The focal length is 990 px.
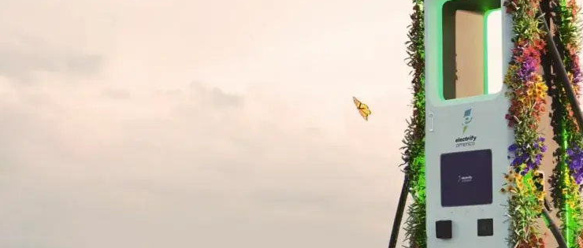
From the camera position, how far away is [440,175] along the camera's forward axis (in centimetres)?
729

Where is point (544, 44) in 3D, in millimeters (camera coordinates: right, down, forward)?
(1816, -572, 6998)

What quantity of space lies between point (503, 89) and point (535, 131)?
0.38 metres

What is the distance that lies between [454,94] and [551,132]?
2.78 ft

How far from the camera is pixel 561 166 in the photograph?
697 centimetres

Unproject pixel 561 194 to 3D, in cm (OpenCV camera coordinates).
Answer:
(193, 51, 695)

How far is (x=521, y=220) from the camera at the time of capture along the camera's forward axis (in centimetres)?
670

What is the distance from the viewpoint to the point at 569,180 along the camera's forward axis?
6980 mm

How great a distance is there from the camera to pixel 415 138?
24.9ft

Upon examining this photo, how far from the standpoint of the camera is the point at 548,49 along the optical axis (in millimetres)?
7011

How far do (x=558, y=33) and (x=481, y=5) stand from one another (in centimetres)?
67

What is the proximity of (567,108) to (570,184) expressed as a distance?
552 millimetres

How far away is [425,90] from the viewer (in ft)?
24.8

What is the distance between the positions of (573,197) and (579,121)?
1.90 ft

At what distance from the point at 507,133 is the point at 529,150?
0.20 metres

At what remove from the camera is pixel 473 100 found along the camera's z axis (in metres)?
7.13

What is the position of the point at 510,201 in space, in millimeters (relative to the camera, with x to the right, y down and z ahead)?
(1519, 535, 6763)

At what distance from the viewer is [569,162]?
23.0 ft
